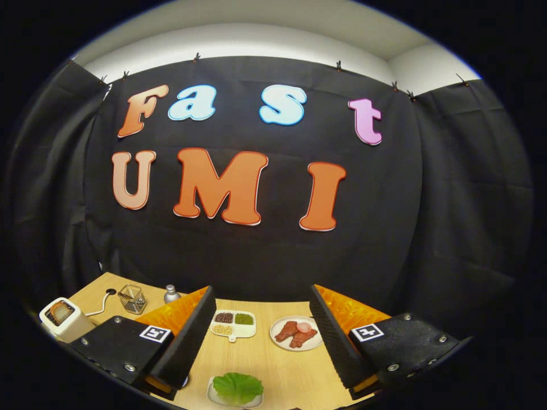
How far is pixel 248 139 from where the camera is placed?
0.67m

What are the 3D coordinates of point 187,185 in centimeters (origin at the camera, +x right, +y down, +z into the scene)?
(-33.9, -9.2, 68.0)

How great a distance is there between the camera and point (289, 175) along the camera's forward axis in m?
0.69

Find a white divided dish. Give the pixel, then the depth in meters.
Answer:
(234, 325), 0.499 meters

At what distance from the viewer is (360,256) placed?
75.5 centimetres

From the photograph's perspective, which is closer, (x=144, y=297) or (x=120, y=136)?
(x=144, y=297)

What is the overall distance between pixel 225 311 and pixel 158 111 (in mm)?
1026

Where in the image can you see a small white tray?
[211,393]

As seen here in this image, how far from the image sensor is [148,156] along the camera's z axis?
0.66 m

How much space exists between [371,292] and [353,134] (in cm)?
89.7

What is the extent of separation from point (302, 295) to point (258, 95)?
1.03 m

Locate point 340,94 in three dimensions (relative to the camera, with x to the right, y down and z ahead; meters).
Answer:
(0.318, -0.596, 0.687)

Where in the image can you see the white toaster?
(71, 326)

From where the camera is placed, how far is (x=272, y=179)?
69.3 cm

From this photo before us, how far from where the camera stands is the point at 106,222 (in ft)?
2.37

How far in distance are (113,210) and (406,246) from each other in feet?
5.04

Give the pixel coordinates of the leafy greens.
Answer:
(237, 387)

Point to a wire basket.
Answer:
(132, 299)

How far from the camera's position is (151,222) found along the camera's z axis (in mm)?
707

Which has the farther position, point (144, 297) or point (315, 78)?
point (315, 78)

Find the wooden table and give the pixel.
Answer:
[265, 364]

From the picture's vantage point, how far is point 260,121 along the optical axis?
2.188 ft
